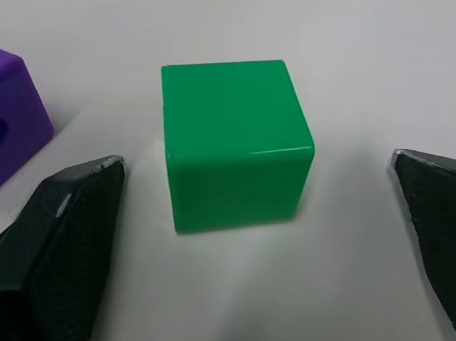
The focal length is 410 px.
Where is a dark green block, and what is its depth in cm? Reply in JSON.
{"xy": [235, 145], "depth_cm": 8.0}
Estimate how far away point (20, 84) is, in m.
0.095
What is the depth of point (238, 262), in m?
0.092
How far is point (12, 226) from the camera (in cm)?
6.4
